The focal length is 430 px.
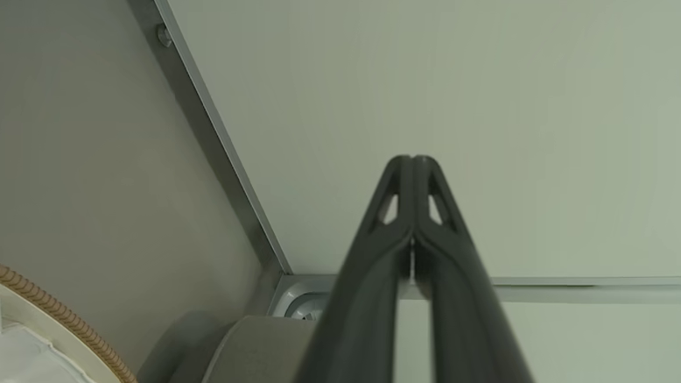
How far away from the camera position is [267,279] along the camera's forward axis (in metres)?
1.018

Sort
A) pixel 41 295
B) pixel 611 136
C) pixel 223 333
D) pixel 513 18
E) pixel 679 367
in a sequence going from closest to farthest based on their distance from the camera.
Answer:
pixel 41 295, pixel 513 18, pixel 611 136, pixel 223 333, pixel 679 367

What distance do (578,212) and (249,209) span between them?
2.152 feet

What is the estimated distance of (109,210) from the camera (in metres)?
0.628

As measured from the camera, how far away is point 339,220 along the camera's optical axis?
2.699 ft

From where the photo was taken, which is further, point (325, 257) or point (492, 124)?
point (325, 257)

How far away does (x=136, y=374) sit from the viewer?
66.9 cm

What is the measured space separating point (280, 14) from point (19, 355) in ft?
1.533

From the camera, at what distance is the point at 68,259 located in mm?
573

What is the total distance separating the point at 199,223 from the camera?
80.1 centimetres

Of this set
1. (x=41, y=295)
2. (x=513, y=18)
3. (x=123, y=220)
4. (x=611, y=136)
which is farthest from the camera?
(x=123, y=220)

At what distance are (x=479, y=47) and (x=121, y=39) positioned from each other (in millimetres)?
517

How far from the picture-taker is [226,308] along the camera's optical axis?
2.854 ft

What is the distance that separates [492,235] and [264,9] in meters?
0.542

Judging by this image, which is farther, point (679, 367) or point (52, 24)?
point (679, 367)

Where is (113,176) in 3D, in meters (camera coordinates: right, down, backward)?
(-0.314, -0.023, -0.634)

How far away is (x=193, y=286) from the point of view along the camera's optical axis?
78.8 centimetres

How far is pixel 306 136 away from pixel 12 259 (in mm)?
399

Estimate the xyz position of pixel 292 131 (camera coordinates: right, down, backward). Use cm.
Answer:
(-7.6, -10.0, -71.0)

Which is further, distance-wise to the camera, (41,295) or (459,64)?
(459,64)

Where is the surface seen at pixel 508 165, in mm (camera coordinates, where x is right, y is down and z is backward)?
(273, -42, -654)

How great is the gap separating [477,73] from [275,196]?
0.438m

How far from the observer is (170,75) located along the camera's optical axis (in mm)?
734
